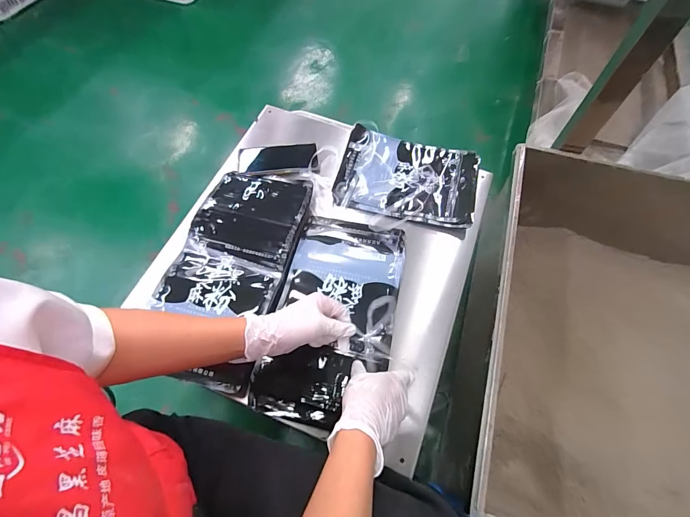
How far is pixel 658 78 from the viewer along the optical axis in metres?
1.353

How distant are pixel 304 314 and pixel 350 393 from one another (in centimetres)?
10.4

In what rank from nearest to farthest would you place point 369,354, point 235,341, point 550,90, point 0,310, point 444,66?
point 0,310 < point 235,341 < point 369,354 < point 550,90 < point 444,66

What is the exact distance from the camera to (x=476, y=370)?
31.69 inches

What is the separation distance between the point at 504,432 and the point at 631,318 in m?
0.451

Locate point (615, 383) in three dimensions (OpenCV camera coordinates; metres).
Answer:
(0.634, 0.294, 0.801)

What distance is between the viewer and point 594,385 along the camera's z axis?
0.805 meters

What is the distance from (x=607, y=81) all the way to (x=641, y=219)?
421 millimetres

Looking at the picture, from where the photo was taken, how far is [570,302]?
0.921 m

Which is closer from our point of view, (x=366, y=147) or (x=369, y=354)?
(x=369, y=354)

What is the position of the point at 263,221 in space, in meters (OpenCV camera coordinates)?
(-0.138, -0.063, 0.580)

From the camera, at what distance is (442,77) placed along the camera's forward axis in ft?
5.170

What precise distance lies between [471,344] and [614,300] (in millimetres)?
414

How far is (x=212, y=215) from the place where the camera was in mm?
592

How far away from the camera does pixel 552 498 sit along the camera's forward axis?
713 mm

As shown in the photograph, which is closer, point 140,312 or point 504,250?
point 140,312

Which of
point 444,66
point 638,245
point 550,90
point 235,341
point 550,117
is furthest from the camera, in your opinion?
point 444,66

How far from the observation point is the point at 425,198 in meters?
0.657

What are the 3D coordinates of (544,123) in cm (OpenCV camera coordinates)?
(61.9, -42.0, 106.3)

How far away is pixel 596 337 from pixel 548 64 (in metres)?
0.965

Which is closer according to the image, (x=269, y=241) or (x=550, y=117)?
(x=269, y=241)

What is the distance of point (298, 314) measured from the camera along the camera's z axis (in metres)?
0.413

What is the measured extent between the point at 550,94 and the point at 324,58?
0.834 meters
